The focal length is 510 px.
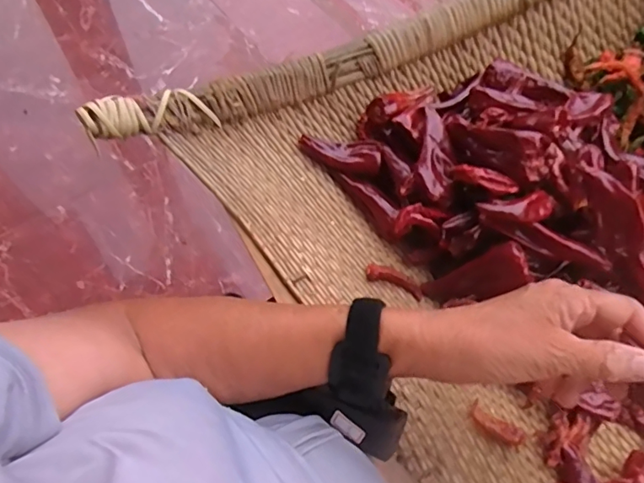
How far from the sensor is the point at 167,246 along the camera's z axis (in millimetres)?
951

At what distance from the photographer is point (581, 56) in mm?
560

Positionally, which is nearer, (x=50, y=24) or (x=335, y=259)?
(x=335, y=259)

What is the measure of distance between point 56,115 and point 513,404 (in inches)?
40.12

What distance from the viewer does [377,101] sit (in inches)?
18.82

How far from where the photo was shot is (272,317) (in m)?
0.330

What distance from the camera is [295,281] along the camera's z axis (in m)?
0.420

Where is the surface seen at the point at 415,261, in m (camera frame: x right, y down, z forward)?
(0.083, 0.018, 0.458)

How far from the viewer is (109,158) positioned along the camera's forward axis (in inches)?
40.35

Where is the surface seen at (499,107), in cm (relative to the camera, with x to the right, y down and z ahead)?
(15.8, -12.0, 45.7)

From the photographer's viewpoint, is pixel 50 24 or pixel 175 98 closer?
pixel 175 98

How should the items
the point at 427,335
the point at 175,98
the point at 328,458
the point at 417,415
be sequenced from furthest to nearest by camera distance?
the point at 175,98 > the point at 417,415 > the point at 328,458 > the point at 427,335

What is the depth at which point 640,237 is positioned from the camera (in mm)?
382

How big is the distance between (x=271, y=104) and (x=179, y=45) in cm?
81.6

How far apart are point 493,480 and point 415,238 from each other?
7.71 inches

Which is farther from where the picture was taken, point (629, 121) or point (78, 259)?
point (78, 259)

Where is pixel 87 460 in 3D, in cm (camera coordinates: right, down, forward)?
(-9.4, 8.7, 20.7)

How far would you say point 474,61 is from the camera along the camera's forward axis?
1.769 ft

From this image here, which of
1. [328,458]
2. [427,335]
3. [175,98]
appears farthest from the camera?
[175,98]

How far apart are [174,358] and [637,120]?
1.584 ft

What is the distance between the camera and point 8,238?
92.8 cm

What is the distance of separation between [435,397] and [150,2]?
3.977 ft

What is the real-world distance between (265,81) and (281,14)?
2.887ft
